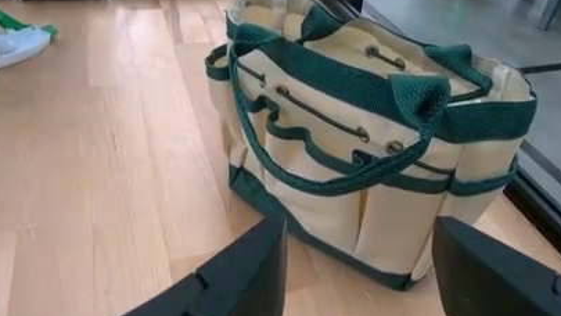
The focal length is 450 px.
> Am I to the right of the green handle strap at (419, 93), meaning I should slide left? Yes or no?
no
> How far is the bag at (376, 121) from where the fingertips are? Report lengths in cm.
12.9cm
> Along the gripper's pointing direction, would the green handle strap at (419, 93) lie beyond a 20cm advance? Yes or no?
no
